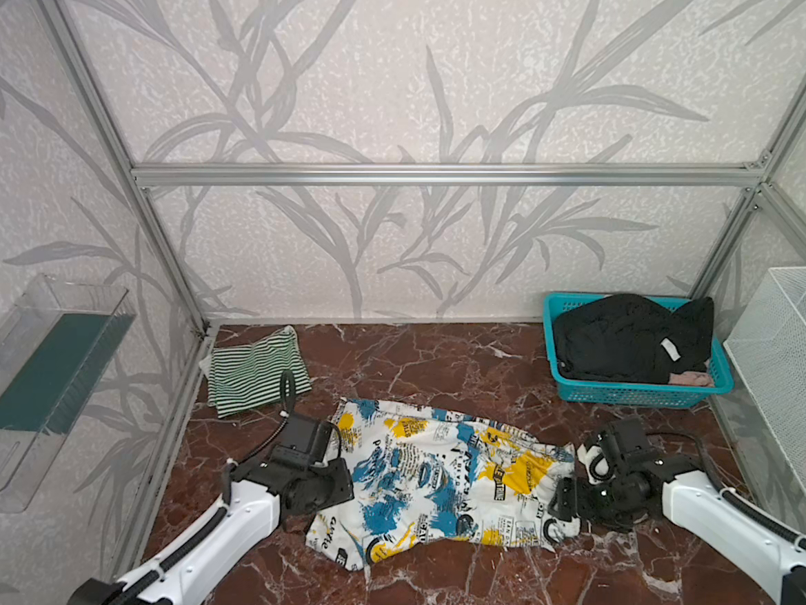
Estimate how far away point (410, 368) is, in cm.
115.8
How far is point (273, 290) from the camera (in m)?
1.218
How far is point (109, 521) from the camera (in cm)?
93.2
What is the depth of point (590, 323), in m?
1.113
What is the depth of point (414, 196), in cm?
103.2
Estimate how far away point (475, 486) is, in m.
0.943
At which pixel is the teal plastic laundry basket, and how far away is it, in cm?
(689, 389), 102.7 cm
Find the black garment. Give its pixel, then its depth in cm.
(629, 339), 106.6 cm
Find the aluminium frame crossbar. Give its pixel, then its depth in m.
(145, 174), 0.957 m
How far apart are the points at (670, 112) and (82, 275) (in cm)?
106.8
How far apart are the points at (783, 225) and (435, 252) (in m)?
0.663
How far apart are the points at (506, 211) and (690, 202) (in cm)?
37.8
